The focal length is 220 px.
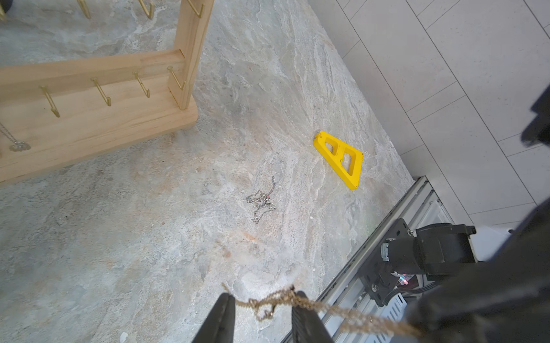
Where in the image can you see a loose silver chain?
[259,201]

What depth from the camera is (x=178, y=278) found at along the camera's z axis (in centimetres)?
25.6

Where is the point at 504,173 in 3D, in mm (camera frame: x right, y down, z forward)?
(522, 5, 523)

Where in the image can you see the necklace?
(332, 308)

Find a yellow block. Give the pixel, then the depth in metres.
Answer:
[342, 159], 0.484 metres

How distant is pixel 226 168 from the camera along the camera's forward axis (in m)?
0.34

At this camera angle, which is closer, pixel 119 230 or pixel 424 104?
pixel 119 230

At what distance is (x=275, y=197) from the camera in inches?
14.38

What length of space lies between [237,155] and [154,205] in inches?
5.55

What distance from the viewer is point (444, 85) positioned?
1.777 ft

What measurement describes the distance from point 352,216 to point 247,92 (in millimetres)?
309

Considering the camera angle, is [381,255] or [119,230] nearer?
[119,230]

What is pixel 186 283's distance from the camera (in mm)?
258

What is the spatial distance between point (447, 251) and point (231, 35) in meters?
0.52

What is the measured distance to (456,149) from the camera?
0.57 meters

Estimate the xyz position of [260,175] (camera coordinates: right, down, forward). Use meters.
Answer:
(-0.027, 0.007, 0.364)

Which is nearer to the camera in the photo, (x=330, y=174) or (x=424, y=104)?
(x=330, y=174)

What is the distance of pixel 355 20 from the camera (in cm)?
61.8

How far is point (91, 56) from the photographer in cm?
29.1

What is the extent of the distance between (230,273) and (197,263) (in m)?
0.05
